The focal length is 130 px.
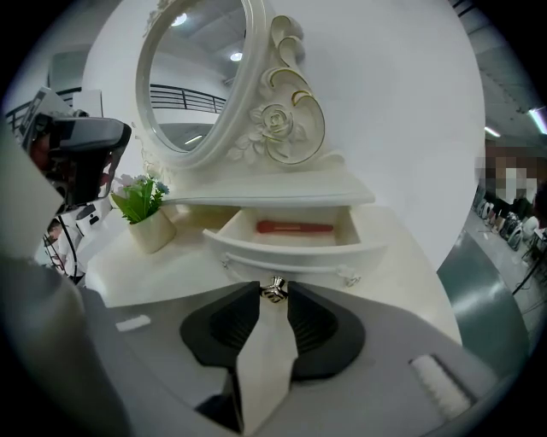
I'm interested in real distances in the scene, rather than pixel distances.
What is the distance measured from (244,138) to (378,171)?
0.915ft

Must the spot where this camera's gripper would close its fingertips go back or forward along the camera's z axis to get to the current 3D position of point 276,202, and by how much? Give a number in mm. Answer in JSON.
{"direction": "forward", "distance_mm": 38}

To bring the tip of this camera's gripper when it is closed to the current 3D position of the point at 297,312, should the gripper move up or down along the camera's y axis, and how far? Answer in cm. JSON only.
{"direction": "down", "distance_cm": 2.0}

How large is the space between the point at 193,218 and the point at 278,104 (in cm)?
37.2

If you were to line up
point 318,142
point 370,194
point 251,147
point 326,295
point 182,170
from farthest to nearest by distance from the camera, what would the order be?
1. point 182,170
2. point 251,147
3. point 318,142
4. point 370,194
5. point 326,295

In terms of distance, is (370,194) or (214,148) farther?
(214,148)

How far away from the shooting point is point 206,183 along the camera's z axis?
1.129 ft

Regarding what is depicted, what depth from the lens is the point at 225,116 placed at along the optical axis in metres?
0.213

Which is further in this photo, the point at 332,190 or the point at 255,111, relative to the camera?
the point at 255,111

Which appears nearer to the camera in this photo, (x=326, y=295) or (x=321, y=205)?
(x=326, y=295)

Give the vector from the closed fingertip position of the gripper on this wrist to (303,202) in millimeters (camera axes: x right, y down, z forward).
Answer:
(39, -69, 28)

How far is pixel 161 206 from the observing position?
27.5 cm

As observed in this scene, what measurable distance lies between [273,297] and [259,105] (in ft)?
0.974

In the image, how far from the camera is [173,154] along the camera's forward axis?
0.320 meters

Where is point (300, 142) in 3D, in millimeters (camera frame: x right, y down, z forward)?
(48, -136, 212)

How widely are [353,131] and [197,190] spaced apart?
1.124ft

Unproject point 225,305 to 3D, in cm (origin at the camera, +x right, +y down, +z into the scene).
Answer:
(-2.9, 5.2, 6.6)

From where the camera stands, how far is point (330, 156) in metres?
0.213

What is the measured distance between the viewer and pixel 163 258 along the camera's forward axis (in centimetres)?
22.5

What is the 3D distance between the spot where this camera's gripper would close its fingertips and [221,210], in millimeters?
278

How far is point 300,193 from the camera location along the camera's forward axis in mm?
140

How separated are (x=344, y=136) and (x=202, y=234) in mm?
362

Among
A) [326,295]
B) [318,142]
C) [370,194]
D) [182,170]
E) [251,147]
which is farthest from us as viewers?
[182,170]

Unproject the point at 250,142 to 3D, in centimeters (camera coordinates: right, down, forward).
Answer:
(-4.8, -15.7, 24.2)

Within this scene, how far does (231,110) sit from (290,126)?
0.125 meters

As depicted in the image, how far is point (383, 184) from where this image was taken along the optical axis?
8.35 inches

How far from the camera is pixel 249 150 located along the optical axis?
0.254 m
